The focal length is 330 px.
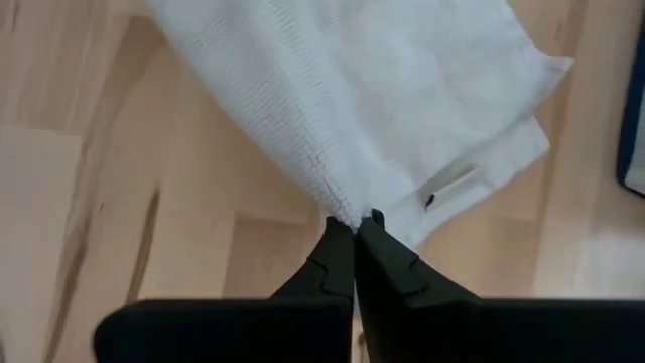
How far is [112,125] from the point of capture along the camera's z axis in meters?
0.179

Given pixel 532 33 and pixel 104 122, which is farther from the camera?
pixel 532 33

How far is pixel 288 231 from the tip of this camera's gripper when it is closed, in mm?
99

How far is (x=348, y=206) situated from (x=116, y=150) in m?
0.145

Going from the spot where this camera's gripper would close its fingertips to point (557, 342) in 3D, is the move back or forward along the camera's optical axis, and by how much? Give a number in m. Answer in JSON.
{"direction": "back", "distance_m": 0.074}

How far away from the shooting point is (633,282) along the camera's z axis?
27.0cm

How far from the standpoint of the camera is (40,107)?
0.171 metres

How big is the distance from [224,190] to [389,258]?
140 millimetres

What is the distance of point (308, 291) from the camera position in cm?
6.0

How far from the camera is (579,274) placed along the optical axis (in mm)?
257

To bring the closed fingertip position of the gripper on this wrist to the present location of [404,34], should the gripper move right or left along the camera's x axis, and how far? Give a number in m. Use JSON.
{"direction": "right", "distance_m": 0.041}

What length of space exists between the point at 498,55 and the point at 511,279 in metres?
0.161

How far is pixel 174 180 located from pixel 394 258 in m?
0.152

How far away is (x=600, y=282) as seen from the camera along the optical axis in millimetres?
262

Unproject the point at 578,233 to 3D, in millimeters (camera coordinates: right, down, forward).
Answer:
(205, 41, 255)

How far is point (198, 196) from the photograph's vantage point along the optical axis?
0.190m

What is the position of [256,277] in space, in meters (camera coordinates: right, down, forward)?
(-0.039, 0.059, 0.199)

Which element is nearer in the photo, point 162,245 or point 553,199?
point 162,245

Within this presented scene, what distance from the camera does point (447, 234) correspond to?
0.228 m

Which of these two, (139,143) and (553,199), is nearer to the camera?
(139,143)

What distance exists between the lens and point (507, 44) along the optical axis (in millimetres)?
214

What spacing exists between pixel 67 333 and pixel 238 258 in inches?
3.87

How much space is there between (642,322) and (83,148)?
21.9 cm

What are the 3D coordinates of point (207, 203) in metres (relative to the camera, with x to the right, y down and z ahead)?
(-0.066, 0.013, 0.191)

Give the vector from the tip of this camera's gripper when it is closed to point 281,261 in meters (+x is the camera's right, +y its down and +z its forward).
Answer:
(-0.034, 0.031, 0.093)
